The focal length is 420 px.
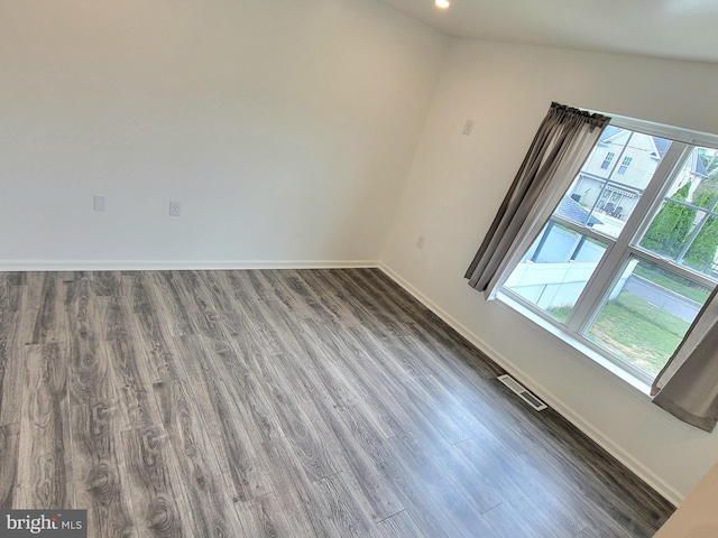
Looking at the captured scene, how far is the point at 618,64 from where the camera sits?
2.57 m

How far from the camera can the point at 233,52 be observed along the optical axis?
293cm

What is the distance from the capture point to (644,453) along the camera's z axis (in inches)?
97.9

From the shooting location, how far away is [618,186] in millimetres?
2754

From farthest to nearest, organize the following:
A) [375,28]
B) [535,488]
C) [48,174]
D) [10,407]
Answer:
[375,28] > [48,174] > [535,488] > [10,407]

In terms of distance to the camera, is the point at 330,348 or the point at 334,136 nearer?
the point at 330,348

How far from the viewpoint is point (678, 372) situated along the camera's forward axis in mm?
2287

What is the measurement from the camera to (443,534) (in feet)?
6.00

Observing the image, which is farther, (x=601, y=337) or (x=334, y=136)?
(x=334, y=136)

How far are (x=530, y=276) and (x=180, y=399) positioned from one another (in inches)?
103

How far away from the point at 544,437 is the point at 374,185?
254 cm

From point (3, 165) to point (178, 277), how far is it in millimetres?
1277

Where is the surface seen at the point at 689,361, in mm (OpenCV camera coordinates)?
(1781, 499, 2254)

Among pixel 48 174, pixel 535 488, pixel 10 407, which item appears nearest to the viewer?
pixel 10 407

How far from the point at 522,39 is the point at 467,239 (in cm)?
151

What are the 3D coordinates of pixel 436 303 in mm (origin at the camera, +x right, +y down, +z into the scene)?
(720, 316, 3863)

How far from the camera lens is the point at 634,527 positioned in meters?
2.14

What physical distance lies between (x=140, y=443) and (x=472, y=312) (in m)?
2.57

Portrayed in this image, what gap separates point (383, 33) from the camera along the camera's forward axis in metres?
3.36

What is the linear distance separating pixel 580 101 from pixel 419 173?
154cm

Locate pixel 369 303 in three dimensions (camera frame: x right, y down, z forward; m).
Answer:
(0.09, 0.30, 3.72)

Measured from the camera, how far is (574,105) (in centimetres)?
282

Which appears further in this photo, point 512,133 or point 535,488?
point 512,133
